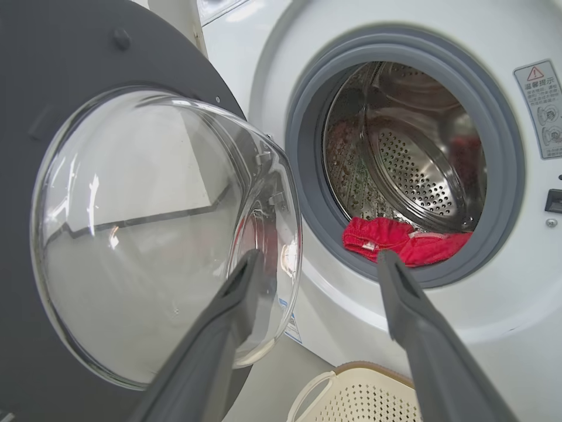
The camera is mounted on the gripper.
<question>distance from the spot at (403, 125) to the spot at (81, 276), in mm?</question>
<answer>654 millimeters</answer>
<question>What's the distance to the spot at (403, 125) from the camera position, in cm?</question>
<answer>64.0 centimeters</answer>
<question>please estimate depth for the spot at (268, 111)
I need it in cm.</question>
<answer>46.4 centimeters</answer>
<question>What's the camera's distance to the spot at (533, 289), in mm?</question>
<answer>268 millimeters</answer>
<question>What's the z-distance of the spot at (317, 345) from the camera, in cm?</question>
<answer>62.3 centimeters</answer>
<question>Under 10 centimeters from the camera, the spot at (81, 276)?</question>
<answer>no</answer>
